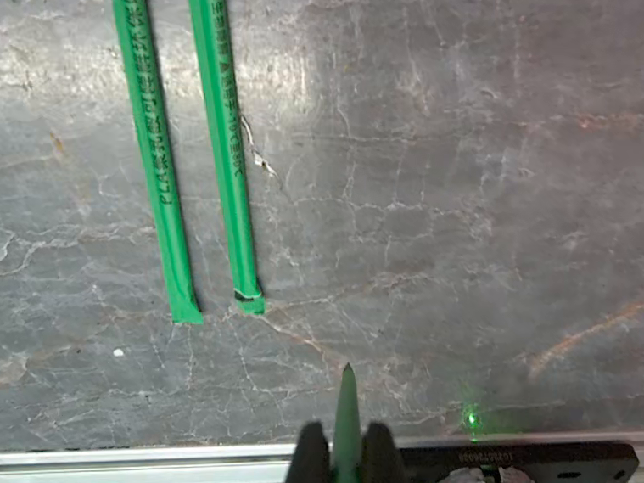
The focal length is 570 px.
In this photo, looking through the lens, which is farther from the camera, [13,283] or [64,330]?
[64,330]

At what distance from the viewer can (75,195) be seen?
22.7cm

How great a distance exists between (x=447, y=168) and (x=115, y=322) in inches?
6.45

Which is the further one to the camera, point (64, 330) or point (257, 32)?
point (64, 330)

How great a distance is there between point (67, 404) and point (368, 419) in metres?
0.161

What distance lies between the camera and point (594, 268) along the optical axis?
273 mm

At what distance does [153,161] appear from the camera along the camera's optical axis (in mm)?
213

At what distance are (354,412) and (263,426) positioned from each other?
0.228m

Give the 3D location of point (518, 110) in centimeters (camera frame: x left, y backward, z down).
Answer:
(-7.5, -21.1, -4.7)

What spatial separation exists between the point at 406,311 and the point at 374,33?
0.451ft

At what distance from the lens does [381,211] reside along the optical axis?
0.791 ft

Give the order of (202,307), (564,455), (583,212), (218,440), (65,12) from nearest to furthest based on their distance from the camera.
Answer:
(65,12)
(583,212)
(202,307)
(218,440)
(564,455)

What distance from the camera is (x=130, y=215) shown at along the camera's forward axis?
235 mm

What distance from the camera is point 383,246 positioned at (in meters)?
0.254

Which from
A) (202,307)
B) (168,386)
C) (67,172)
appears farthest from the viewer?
(168,386)

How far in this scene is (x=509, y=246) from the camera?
259mm

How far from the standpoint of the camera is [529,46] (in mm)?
194

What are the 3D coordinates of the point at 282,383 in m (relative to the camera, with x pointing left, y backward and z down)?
(0.019, -0.315, 0.065)

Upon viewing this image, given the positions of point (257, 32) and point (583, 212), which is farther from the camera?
point (583, 212)

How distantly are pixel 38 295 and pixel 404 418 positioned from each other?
201mm

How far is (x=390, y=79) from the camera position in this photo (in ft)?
0.654

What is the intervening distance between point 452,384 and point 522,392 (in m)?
0.043

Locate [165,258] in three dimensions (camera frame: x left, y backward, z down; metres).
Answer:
(0.065, -0.248, 0.004)
